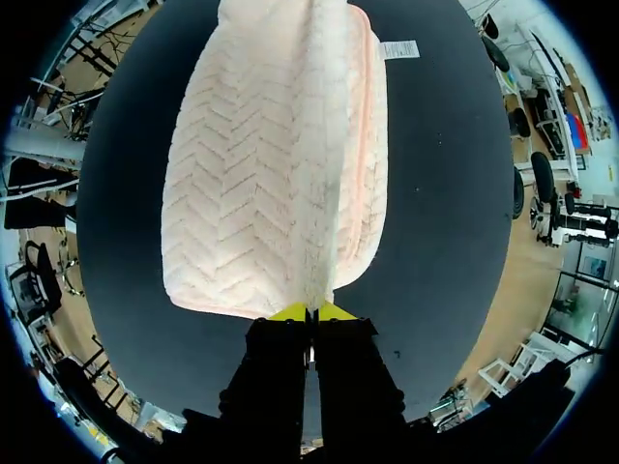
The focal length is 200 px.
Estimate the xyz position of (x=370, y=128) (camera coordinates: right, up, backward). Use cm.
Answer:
(5.0, 8.9, -15.9)

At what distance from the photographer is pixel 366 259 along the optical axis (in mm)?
171

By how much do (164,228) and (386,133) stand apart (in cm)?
21.9

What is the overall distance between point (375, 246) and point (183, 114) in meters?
0.22

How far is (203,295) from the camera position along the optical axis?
0.15 metres

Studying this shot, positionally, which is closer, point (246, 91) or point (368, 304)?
point (246, 91)

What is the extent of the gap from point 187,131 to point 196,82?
55 mm

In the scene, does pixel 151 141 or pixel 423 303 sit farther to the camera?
pixel 423 303

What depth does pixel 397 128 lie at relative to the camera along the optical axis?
18.5 centimetres

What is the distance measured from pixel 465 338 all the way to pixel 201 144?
0.44 meters

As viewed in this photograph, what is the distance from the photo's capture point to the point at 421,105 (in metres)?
0.18

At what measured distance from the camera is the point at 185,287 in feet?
0.50

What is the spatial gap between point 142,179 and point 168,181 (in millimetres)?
61

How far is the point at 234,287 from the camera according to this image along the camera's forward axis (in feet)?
0.52

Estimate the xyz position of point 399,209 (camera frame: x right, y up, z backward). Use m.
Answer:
(0.087, 0.020, -0.193)

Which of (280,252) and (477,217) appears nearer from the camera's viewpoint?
(280,252)

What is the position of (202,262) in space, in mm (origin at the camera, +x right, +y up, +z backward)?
(-95, -28, -153)

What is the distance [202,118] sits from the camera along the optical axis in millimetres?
142

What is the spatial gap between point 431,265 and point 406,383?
199 mm

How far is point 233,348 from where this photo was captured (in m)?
0.19

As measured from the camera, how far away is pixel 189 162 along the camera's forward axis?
0.15 m
